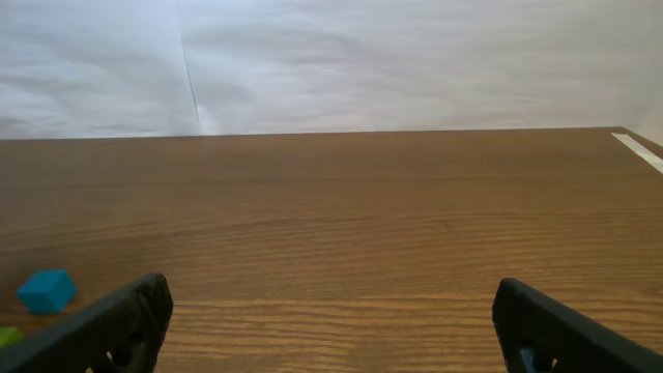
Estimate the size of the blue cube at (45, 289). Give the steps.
True size: about 4.1 cm
Endpoints: (31, 275), (64, 308)
Size in the image = sqrt((64 - 31)^2 + (308 - 275)^2) = 47 px
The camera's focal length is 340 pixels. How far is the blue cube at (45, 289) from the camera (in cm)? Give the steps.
Depth = focal length * true size / size in the image = 340 * 4.1 / 47 = 29.7 cm
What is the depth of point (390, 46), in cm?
55.8
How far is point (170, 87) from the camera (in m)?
0.588
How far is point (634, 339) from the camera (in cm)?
27.5
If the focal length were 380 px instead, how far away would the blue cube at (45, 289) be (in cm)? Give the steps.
Depth = focal length * true size / size in the image = 380 * 4.1 / 47 = 33.1 cm
